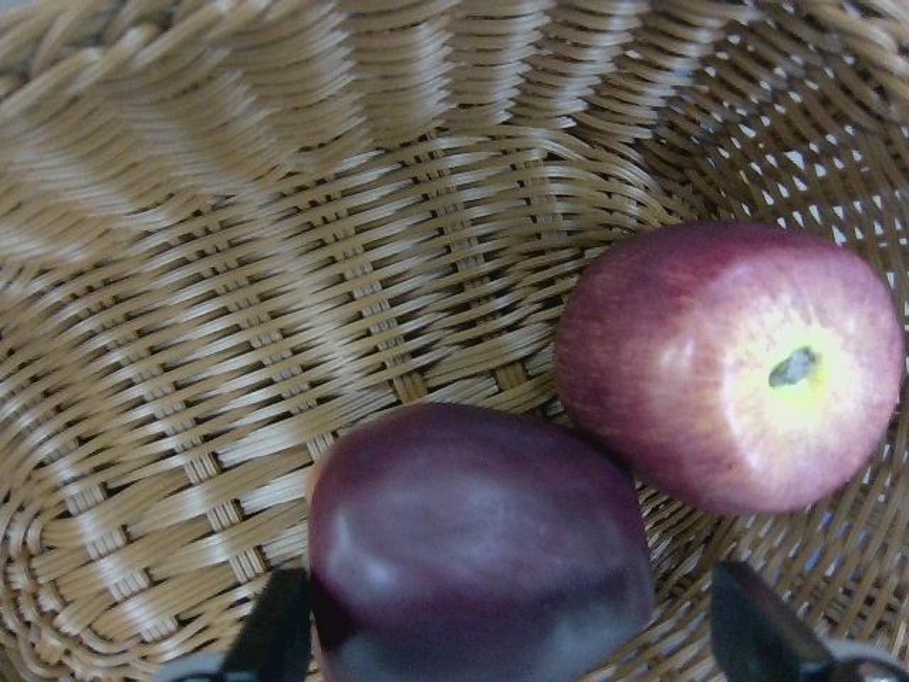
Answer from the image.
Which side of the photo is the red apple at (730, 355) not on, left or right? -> left
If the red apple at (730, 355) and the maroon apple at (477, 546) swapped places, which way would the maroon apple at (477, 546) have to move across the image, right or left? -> right
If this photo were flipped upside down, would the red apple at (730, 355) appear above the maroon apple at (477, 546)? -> no
